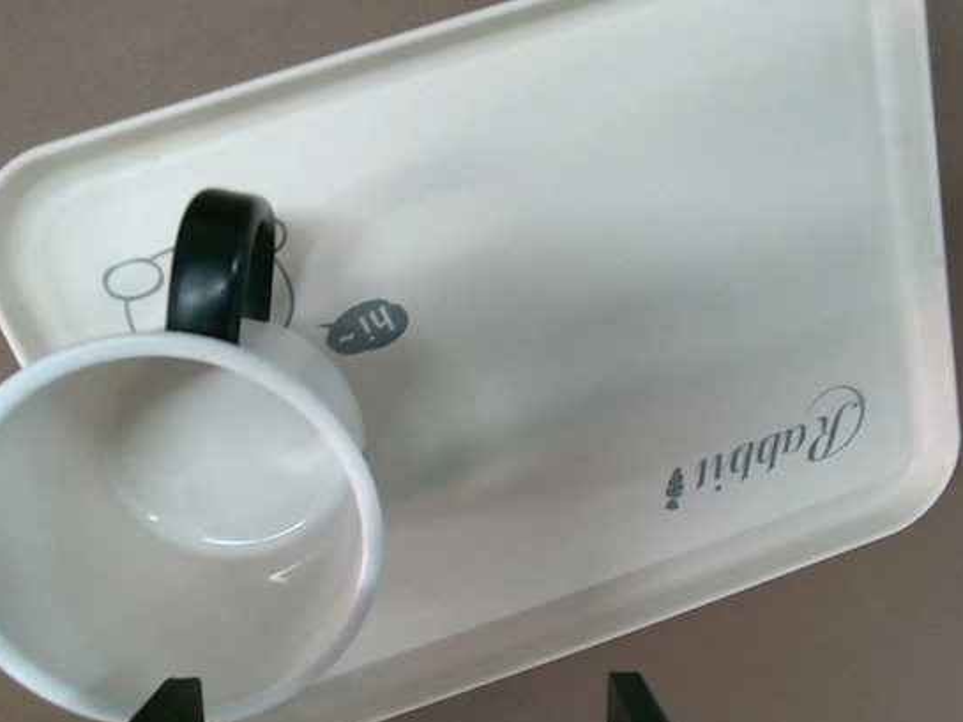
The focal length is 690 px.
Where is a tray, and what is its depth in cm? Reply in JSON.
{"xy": [640, 265], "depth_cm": 23.9}
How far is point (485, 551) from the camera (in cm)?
25.8
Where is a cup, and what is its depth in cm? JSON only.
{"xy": [156, 530], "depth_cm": 23.3}
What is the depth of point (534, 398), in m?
0.246
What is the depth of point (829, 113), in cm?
23.4
